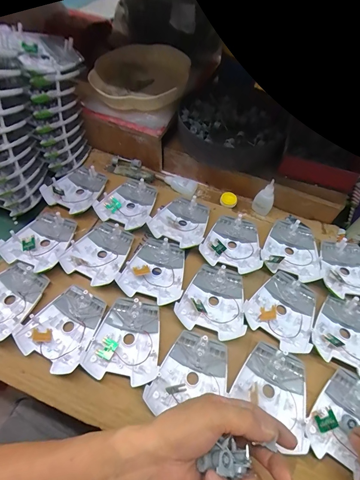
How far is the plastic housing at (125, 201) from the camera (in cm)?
50.2
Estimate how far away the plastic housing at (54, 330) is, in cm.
37.7
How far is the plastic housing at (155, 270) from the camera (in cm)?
42.5
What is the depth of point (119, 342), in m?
0.358
